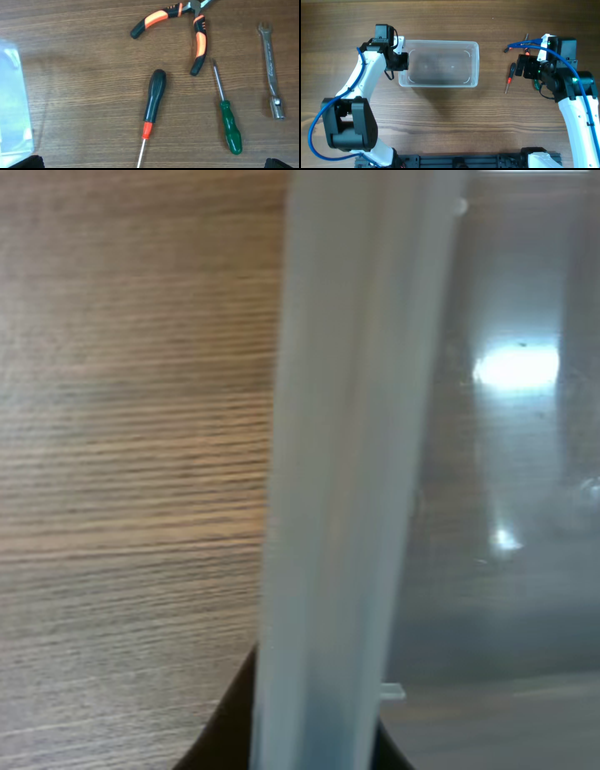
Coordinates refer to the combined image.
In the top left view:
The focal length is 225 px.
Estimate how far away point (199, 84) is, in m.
0.33
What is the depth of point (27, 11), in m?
0.36
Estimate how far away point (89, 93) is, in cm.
33.4
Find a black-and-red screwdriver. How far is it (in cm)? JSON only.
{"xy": [152, 104], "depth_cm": 31.2}
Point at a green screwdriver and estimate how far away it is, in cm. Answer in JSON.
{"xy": [229, 124], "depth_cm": 30.3}
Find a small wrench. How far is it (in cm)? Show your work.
Location: (270, 65)
Edge pixels: (264, 28), (278, 119)
Apparent size = sqrt((278 - 264)^2 + (119 - 28)^2) = 92 px
Real size ≈ 13.7 cm
Depth = focal length * real size / apparent size = 225 * 13.7 / 92 = 33.5 cm
